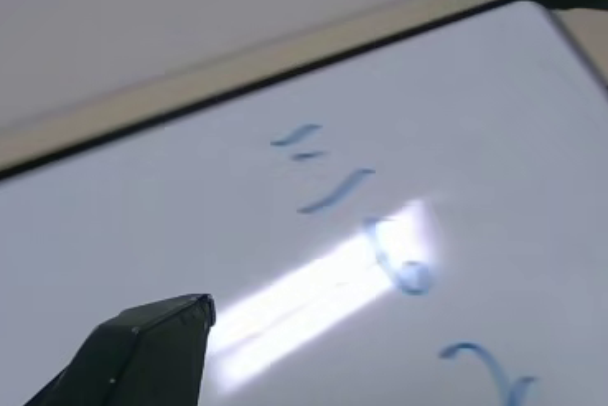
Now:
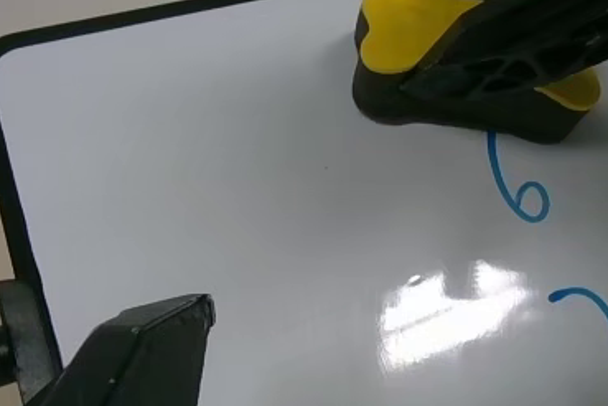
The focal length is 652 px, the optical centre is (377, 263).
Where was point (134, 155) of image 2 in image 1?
[58, 295]
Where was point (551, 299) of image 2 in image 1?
[441, 356]
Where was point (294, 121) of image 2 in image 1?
[202, 238]
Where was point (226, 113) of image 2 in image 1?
[138, 239]
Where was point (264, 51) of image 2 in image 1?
[160, 175]
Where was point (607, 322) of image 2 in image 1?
[488, 368]
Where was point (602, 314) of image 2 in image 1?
[484, 362]
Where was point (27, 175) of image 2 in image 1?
out of view
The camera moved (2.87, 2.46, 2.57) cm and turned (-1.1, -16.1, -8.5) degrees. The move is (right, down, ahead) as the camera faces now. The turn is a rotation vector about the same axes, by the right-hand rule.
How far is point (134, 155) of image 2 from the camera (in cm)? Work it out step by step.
Same point in image 1: (58, 295)
Lens distortion: small
With the camera's turn undone = (58, 295) rotated by (1.1, 16.1, 8.5) degrees = (262, 250)
Shift in x = 262 − 134 = 128 px
Pixels from centre = 262 − 377 = -115 px
Depth = (focal length × move right − pixels from centre × move ahead) ÷ shift = (652 × 2.87 − (-115) × 2.57) ÷ 128 = (1871.24 − (-295.55)) ÷ 128 = 2166.79 ÷ 128 = 16.9 cm
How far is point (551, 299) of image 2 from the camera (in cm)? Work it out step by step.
Same point in image 1: (441, 356)
Lens distortion: small
With the camera's turn undone = (441, 356) rotated by (1.1, 16.1, 8.5) degrees = (620, 372)
Shift in y = 372 − 299 = 73 px
Pixels from centre = 372 − 263 = 109 px
Depth = (focal length × move down − pixels from centre × move ahead) ÷ shift = (652 × 2.46 − 109 × 2.57) ÷ 73 = (1603.92 − 280.13) ÷ 73 = 1323.79 ÷ 73 = 18.1 cm
